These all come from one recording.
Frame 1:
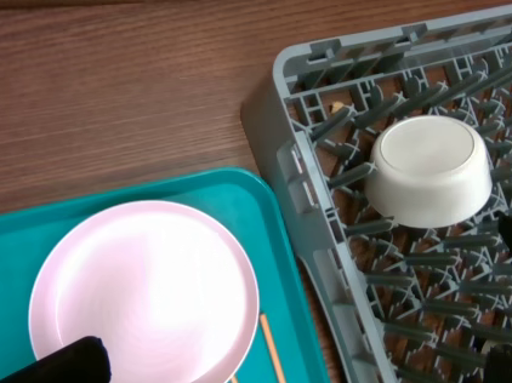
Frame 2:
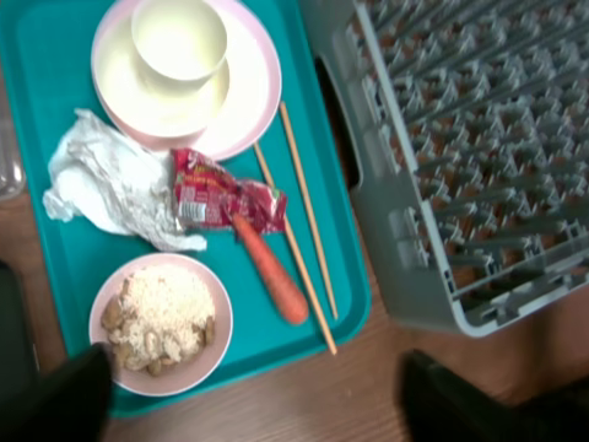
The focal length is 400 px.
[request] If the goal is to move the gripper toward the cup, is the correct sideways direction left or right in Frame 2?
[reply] left
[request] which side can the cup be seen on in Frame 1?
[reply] right
